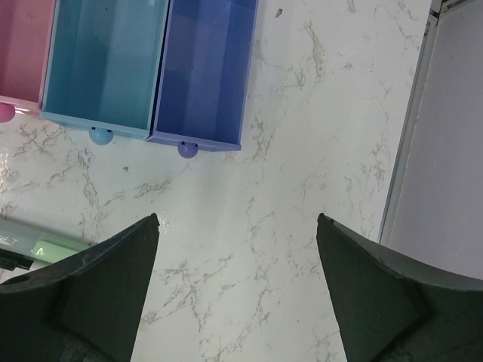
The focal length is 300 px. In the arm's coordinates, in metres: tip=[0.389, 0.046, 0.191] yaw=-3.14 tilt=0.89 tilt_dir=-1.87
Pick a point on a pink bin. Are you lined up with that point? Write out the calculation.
Pink bin: at (26, 19)
Spot straight below the gripper: (180, 197)
Error right in the picture ≈ -0.135 m
Error up in the picture ≈ 0.159 m
Picture right, in the arm's axes = (cos(yaw), sin(yaw)) = (cos(-3.14), sin(-3.14)) = (-1.000, -0.002)
Picture up, in the arm's axes = (-sin(yaw), cos(yaw)) = (0.002, -1.000)
Move = error right · picture right + error up · picture up = -0.135 · (-1.000, -0.002) + 0.159 · (0.002, -1.000) = (0.135, -0.159) m
Target = tip + move = (0.389, 0.046) + (0.135, -0.159) = (0.524, -0.113) m
Distance to move = √(0.135² + (-0.159)²) = 0.209 m
Lined up (within 0.02 m)? 0.209 ≥ 0.02, so no
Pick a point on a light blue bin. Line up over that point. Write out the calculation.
Light blue bin: at (106, 45)
Spot straight below the gripper: (180, 197)
Error right in the picture ≈ -0.071 m
Error up in the picture ≈ 0.146 m
Picture right, in the arm's axes = (cos(yaw), sin(yaw)) = (cos(-3.14), sin(-3.14)) = (-1.000, -0.002)
Picture up, in the arm's axes = (-sin(yaw), cos(yaw)) = (0.002, -1.000)
Move = error right · picture right + error up · picture up = -0.071 · (-1.000, -0.002) + 0.146 · (0.002, -1.000) = (0.071, -0.146) m
Target = tip + move = (0.389, 0.046) + (0.071, -0.146) = (0.460, -0.100) m
Distance to move = √(0.071² + (-0.146)²) = 0.162 m
Lined up to begin with (within 0.02 m)? 0.162 ≥ 0.02, so no
